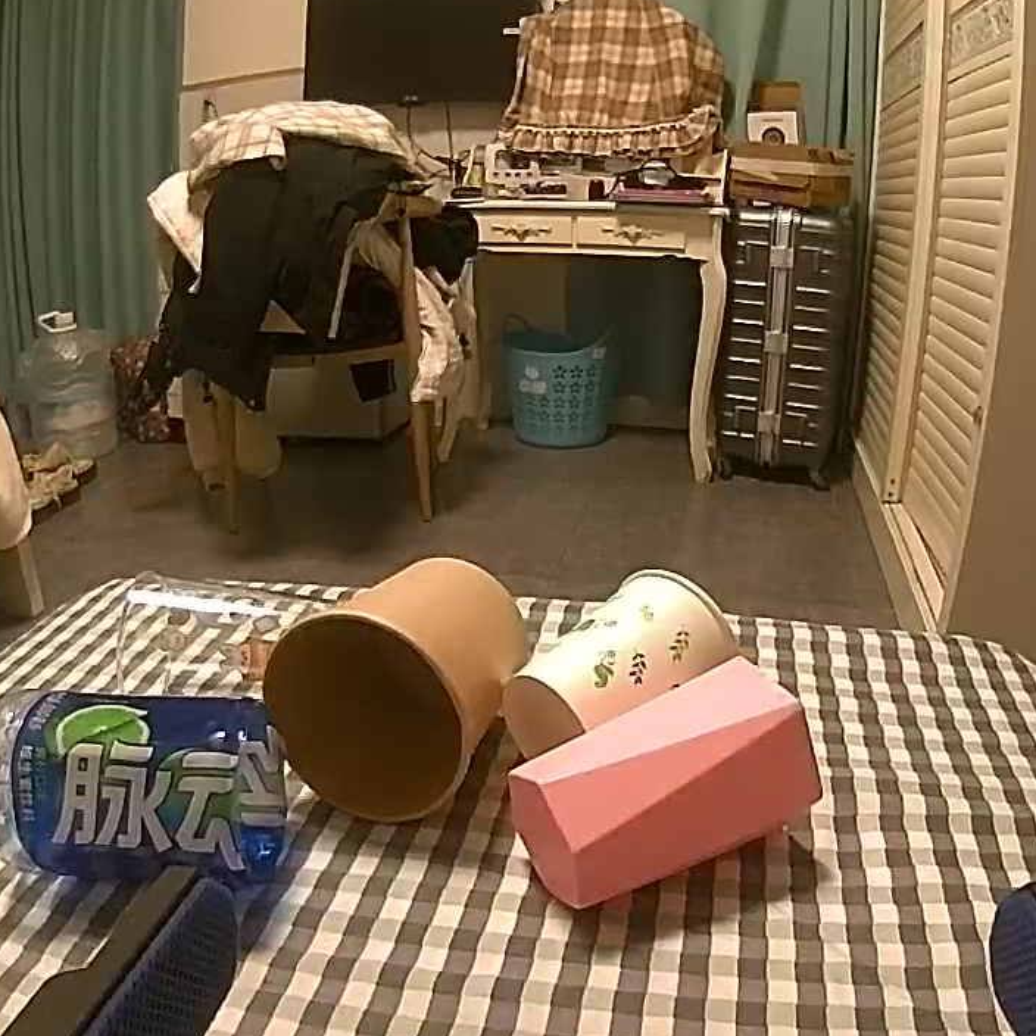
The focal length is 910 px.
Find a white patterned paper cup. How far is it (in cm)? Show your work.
Location: (618, 654)
Endpoints: (505, 705), (715, 600)
Size in pixels = sqrt((715 - 505)**2 + (705 - 600)**2) = 235 px
Physical size ~ 9.5 cm
Depth = focal length * physical size / size in pixels = 910 * 9.5 / 235 = 36.8 cm
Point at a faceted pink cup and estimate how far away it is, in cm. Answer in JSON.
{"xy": [662, 779], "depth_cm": 29.2}
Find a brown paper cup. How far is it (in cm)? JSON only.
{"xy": [398, 712], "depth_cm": 38.3}
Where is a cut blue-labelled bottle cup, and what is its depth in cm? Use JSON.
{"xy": [133, 793], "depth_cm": 26.7}
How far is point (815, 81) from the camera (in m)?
2.226
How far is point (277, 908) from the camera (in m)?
0.291
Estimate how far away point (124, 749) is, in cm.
26.9
